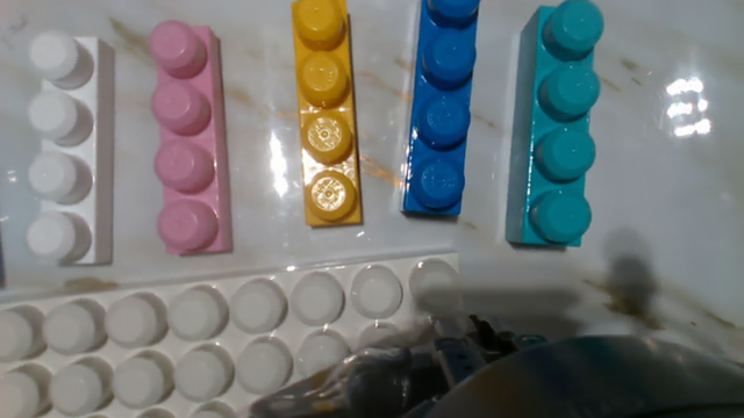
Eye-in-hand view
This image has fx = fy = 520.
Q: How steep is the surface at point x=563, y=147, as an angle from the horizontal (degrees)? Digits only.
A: 6
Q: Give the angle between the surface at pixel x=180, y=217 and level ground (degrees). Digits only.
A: 4
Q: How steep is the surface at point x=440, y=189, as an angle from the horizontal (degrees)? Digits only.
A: 3
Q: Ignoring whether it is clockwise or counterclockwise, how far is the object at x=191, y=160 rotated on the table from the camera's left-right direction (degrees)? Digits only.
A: 86
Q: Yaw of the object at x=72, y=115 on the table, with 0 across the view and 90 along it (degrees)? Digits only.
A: 89
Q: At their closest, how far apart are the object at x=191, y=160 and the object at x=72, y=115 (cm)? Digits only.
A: 3.1
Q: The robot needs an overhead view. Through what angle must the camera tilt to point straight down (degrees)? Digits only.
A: 2
